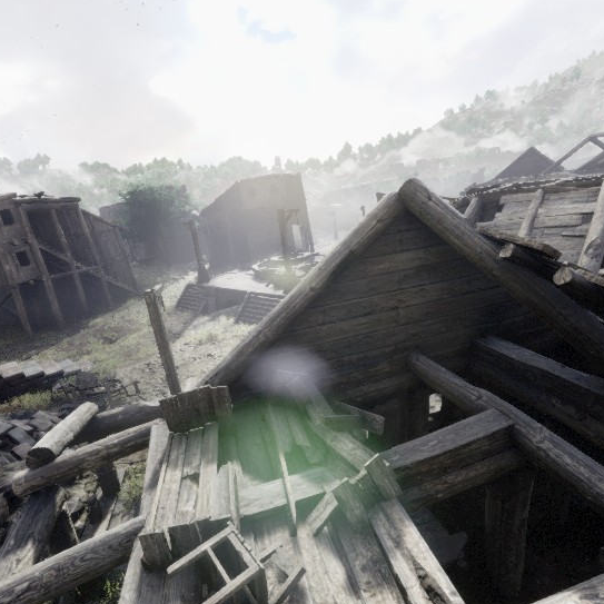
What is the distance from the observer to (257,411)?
6.14 meters

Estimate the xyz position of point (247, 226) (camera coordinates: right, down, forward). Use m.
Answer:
(-6.39, -8.66, 41.39)

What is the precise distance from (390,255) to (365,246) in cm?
69

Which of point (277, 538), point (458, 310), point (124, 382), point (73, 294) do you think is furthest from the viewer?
point (73, 294)

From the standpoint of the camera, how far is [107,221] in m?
33.2

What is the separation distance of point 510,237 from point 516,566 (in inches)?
200

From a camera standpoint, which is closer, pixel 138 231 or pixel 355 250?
pixel 355 250

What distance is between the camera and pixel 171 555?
3397 mm

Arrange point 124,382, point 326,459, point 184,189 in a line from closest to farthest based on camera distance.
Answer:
point 326,459 → point 124,382 → point 184,189

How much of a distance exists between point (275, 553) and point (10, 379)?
56.3 ft

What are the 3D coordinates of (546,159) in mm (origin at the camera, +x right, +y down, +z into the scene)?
(29020, -16810, 44328)

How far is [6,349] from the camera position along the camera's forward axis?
2240 cm

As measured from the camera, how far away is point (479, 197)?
16545 millimetres

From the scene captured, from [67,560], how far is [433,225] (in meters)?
6.59

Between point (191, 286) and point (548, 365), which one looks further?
point (191, 286)

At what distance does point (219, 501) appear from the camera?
388 centimetres

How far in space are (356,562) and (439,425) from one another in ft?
18.1

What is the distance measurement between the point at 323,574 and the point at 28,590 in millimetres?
3169

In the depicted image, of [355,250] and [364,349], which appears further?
[364,349]

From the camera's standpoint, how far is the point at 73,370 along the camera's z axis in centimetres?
1693

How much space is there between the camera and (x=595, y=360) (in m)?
5.04

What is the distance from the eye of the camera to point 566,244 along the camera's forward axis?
40.7ft

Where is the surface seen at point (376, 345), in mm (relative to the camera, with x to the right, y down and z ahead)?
(1429, 856, 6921)
